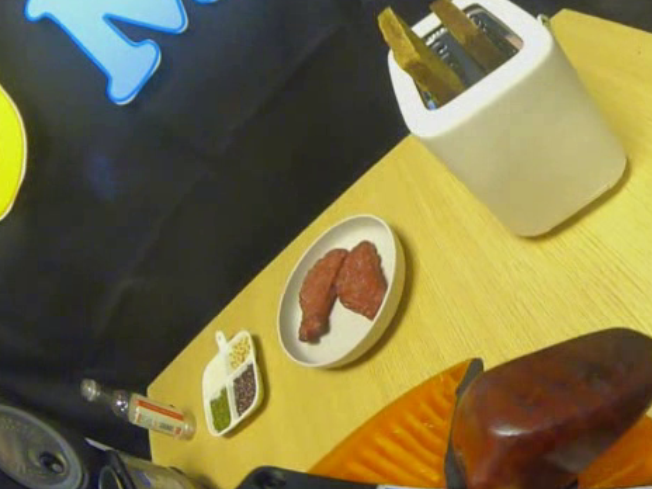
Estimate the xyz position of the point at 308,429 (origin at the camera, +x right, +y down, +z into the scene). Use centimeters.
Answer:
(-3.9, 23.2, 47.3)

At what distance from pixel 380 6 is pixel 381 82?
0.14 meters

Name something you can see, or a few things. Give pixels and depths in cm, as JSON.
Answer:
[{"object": "dark wooden spoon", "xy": [555, 409], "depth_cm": 6.0}]

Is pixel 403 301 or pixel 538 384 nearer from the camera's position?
pixel 538 384

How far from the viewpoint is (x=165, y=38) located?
0.61 metres

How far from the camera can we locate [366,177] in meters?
0.67

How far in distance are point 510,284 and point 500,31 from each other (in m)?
0.23

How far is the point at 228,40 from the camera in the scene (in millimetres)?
631

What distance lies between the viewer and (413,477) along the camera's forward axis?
8.5 centimetres

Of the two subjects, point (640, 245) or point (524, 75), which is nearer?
point (524, 75)

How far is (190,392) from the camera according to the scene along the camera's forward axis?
763 mm

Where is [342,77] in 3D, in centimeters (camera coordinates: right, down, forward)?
(1.2, -29.9, 69.0)

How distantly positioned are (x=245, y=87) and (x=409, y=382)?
0.54 m

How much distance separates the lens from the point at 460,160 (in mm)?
293

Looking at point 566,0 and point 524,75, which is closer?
point 524,75

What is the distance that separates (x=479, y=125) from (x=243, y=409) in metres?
0.50

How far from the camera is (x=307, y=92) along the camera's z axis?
695 millimetres

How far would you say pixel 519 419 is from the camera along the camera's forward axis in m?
0.06
